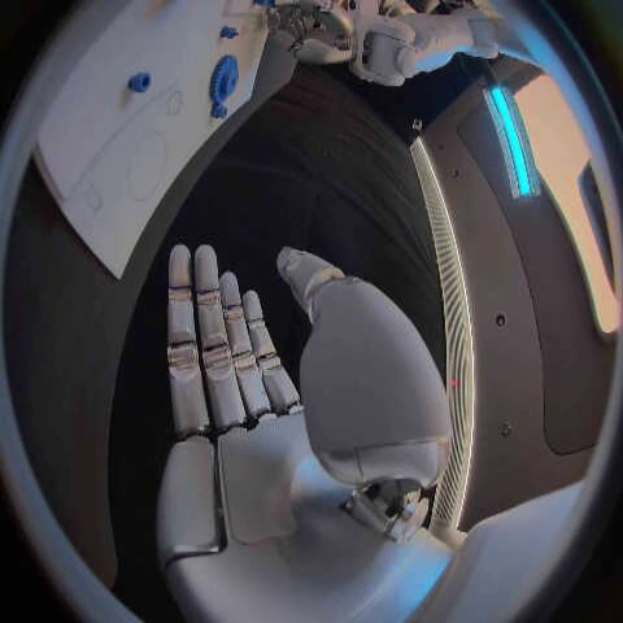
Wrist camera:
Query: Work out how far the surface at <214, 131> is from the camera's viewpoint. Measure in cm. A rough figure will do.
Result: Roughly 21 centimetres
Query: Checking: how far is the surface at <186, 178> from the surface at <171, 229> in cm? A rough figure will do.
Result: Roughly 7 centimetres
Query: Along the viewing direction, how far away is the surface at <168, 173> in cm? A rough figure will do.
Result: Roughly 15 centimetres
